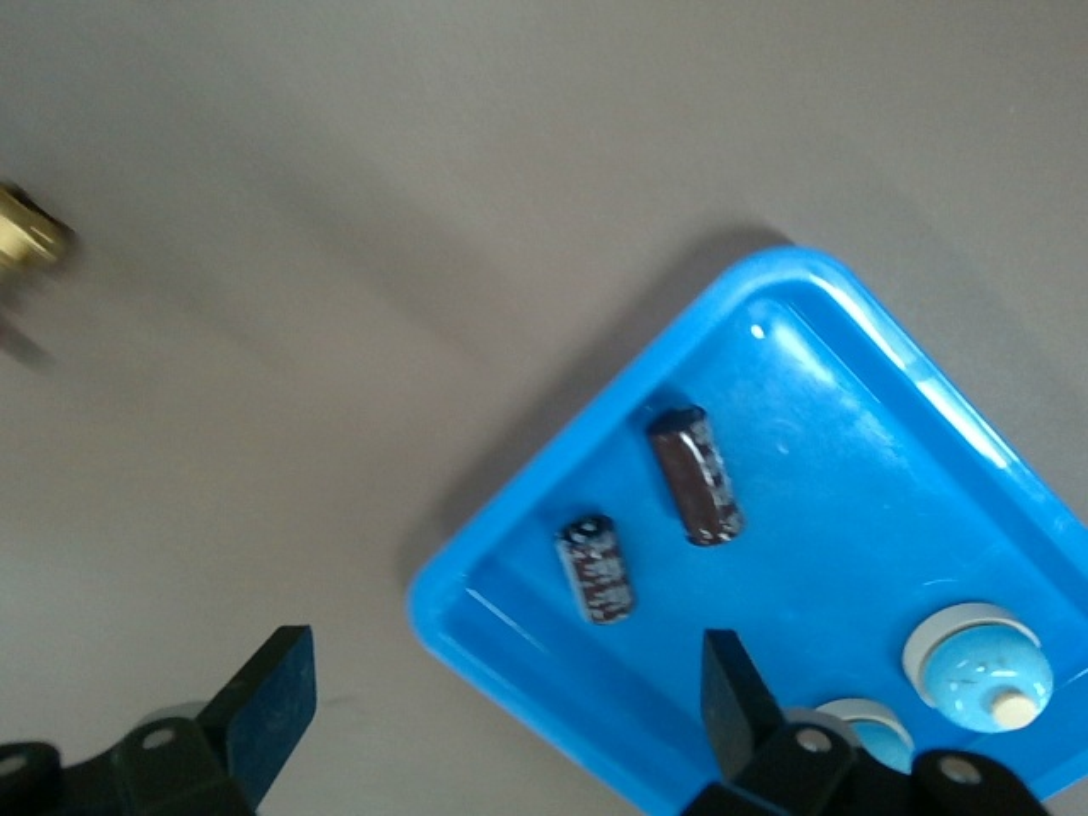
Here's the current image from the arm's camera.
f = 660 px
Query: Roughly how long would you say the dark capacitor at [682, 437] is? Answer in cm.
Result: about 6.6 cm
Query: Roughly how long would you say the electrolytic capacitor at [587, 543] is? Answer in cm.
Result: about 5.1 cm
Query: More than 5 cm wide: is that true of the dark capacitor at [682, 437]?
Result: nope
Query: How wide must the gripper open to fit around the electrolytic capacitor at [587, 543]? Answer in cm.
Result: about 2.7 cm
